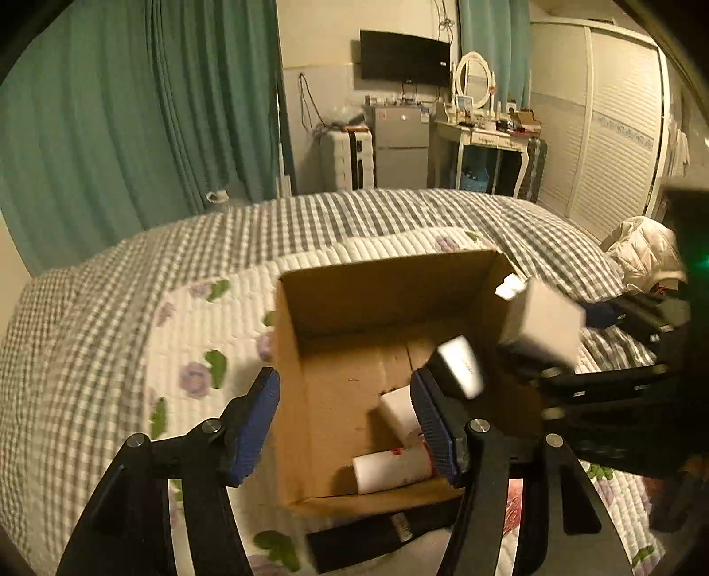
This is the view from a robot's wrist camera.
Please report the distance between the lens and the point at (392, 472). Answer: about 19.3 cm
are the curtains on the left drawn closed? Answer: yes, they're closed
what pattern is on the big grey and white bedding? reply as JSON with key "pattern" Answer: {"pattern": "checkered"}
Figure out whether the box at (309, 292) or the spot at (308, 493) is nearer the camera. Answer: the spot at (308, 493)
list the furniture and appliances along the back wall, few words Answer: TV, small fridge, dressing table with oval mirror, wardrobe
